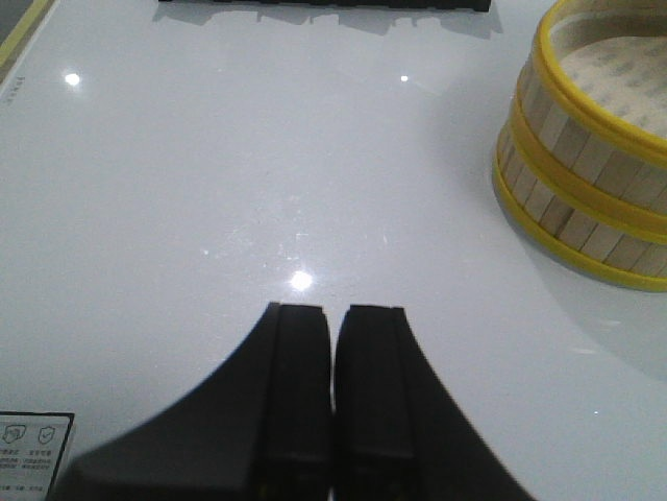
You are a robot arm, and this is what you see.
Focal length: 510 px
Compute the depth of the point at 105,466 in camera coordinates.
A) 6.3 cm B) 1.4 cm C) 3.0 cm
A
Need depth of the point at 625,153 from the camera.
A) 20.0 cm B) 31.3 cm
B
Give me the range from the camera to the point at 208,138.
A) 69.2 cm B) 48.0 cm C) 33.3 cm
B
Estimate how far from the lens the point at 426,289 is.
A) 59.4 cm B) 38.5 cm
B
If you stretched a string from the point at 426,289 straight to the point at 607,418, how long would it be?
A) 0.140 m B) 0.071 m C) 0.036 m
A
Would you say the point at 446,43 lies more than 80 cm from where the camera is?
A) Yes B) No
B
